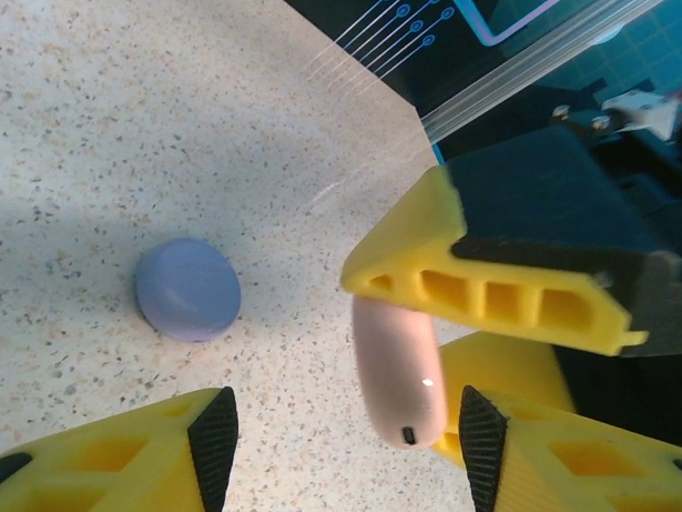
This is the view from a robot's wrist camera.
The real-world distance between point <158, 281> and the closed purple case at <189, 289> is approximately 13 mm.
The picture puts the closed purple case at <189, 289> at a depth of 185 mm.
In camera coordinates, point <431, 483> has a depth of 298 mm.
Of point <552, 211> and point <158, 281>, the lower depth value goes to point <552, 211>.
